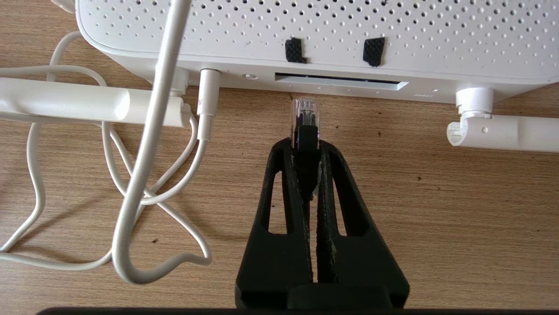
In this picture, how far from the camera is the router at (331, 39)?
Answer: 110 millimeters.
Give the 3D distance separating the router at (331, 39) and the spot at (100, 113).
Answer: 101 millimeters.
camera to the spot at (73, 93) distance pls
Answer: 118 millimeters.
camera to the spot at (426, 71) distance pls
Answer: 111 millimeters.
Depth estimate for the spot at (386, 25), please.
Answer: 109 millimeters.
